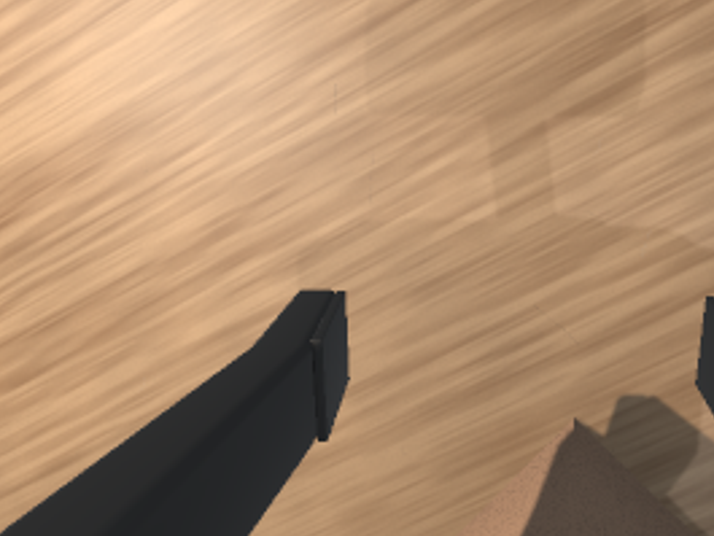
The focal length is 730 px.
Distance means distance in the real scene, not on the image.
Going straight from the spot at pixel x=319, y=117 to the spot at pixel x=389, y=391 covers 8.7 centimeters.
Weighing the spot at pixel x=138, y=319 against the spot at pixel x=586, y=238 for camera distance, the nearer is the spot at pixel x=586, y=238.
Comparing the spot at pixel x=507, y=60 with the spot at pixel x=200, y=181, the object at greater depth is the spot at pixel x=200, y=181.
